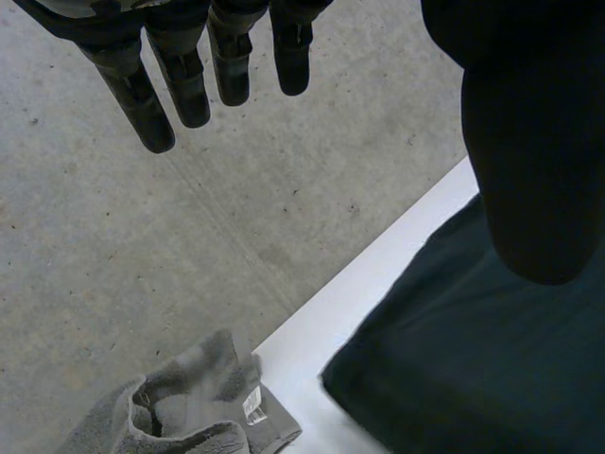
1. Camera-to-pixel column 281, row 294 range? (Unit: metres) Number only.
0.65
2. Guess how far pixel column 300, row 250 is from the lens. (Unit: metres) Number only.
0.67
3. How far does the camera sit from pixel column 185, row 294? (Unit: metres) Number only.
0.60
